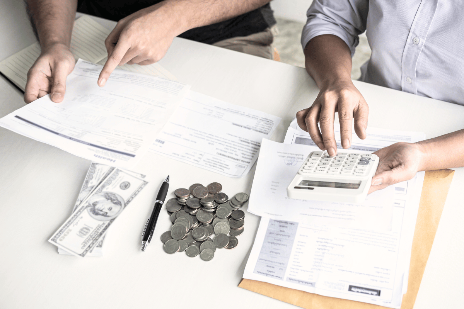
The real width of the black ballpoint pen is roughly 0.4 inches.
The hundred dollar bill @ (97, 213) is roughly 2.1 inches across.
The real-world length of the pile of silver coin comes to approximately 5.4 inches.
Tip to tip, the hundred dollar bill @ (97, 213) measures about 5.9 inches.
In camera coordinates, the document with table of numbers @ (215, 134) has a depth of 29.0 inches.
